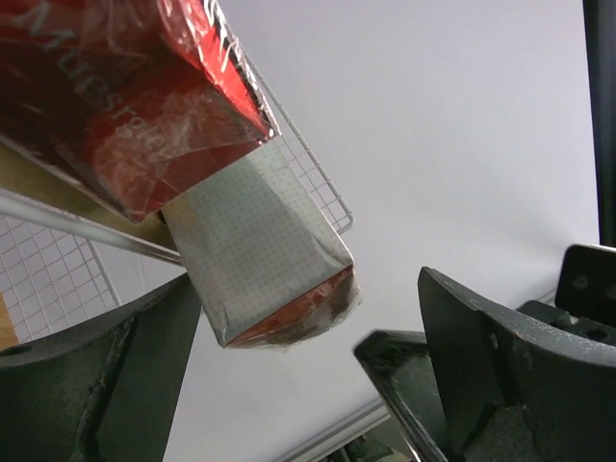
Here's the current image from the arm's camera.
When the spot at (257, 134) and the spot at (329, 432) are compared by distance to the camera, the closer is the spot at (257, 134).
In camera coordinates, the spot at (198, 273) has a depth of 4in.
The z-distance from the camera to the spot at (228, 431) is 26in.
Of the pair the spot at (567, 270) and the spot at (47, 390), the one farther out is the spot at (567, 270).
